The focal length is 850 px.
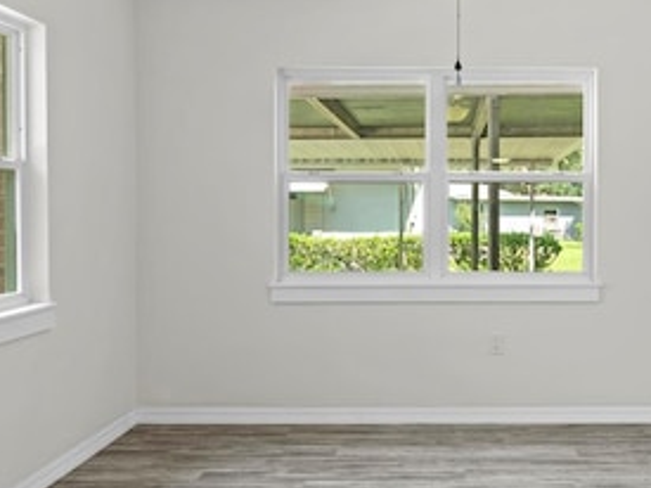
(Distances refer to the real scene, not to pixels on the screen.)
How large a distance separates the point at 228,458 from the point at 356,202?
158 cm

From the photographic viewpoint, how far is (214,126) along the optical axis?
4.90m

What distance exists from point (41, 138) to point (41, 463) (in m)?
1.40

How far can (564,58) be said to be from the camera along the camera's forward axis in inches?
182

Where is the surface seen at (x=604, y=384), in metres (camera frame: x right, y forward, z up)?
(1.58, 4.66, -0.80)

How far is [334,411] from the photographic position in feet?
15.9

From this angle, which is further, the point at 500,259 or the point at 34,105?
the point at 500,259

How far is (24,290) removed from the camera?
396 cm

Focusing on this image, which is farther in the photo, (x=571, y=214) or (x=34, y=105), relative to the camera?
(x=571, y=214)

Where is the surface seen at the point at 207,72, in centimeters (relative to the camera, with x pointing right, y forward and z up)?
(-64, 489, 95)

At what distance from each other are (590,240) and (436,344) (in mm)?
1067

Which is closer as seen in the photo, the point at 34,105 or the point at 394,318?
the point at 34,105

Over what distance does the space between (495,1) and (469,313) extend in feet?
5.75

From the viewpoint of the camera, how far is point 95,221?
14.6 ft

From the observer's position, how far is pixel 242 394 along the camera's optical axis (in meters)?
4.93

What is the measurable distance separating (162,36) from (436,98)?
1.56 m

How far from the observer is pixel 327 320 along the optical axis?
16.0ft

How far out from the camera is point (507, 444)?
4.33 metres

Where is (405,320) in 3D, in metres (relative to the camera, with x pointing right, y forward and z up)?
(0.46, 4.81, -0.43)

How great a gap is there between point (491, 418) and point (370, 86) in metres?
2.01

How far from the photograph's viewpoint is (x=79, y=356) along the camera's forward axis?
14.1 ft
